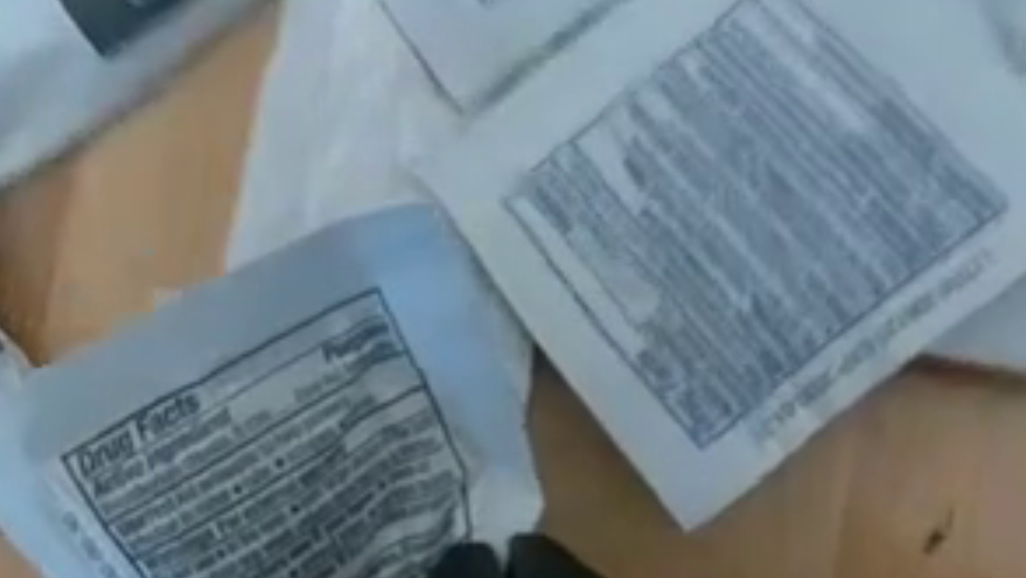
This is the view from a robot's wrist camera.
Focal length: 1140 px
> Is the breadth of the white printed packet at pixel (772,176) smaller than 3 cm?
no
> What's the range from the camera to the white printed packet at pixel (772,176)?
11.4 cm
